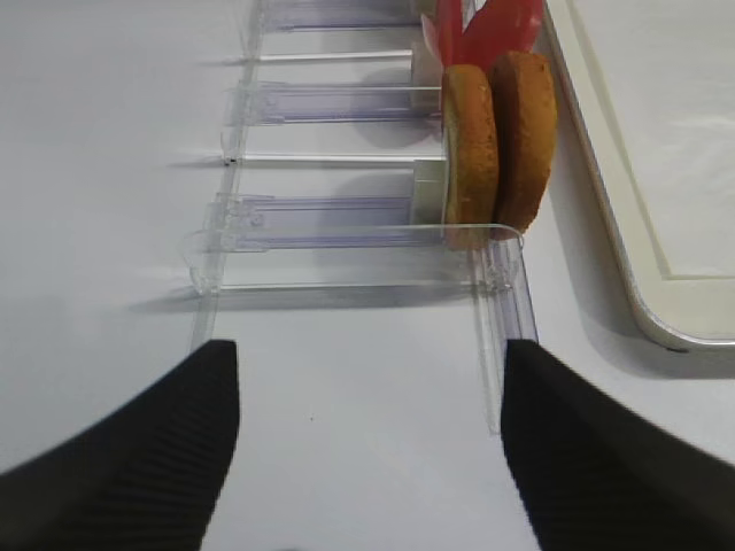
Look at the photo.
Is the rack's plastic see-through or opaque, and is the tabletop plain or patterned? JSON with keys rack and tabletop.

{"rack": "see-through", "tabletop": "plain"}

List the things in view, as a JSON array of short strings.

["clear plastic rack", "two golden-brown bun-like pieces", "red item", "cream tray", "white table surface", "two dark gripper fingers"]

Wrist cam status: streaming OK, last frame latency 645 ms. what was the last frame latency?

The last frame latency was 645 ms.

How far is the buns near (490, 145) from me, looking through this camera? Round it.

10 inches.

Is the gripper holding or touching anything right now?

No, the gripper's fingers are open with nothing between them.

